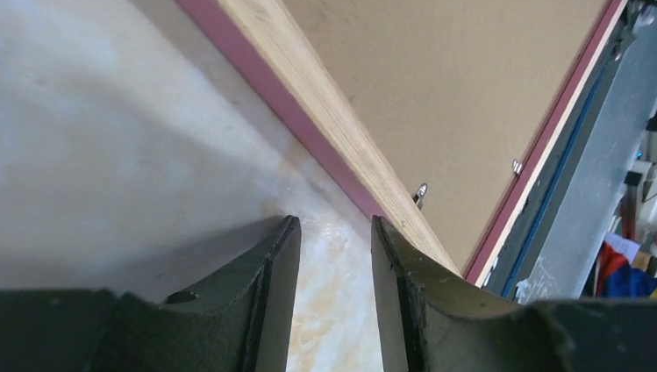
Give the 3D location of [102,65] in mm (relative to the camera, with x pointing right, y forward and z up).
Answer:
(-56, 93, 30)

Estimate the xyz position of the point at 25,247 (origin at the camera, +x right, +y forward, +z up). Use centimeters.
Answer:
(-7.4, 9.3, -1.5)

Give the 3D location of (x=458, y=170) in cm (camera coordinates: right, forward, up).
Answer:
(7.9, 22.9, 0.9)

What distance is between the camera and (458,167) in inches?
8.93

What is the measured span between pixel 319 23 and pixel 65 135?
0.270 feet

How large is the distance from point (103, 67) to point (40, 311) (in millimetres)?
78

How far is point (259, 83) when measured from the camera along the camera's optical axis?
118 mm

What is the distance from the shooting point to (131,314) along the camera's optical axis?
3.5 cm

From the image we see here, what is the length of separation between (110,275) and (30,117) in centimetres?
4.8

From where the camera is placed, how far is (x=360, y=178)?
14.5 cm

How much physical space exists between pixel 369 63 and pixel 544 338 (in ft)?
0.43

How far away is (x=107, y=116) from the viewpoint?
0.10 metres

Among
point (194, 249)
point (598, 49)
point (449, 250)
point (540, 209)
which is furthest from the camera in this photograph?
point (540, 209)

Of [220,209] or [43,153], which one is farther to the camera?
[220,209]

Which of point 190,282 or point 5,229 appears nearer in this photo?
point 5,229

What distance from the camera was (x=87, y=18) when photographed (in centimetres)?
8.8

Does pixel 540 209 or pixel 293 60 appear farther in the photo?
pixel 540 209

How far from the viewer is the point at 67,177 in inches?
3.73

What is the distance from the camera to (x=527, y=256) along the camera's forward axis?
398 millimetres

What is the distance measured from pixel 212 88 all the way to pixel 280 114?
0.083 ft

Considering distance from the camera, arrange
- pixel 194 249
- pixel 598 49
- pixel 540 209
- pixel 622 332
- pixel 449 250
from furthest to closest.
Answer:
1. pixel 540 209
2. pixel 598 49
3. pixel 449 250
4. pixel 194 249
5. pixel 622 332

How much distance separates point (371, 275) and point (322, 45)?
12.6 cm

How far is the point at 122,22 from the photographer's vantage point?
0.09 metres
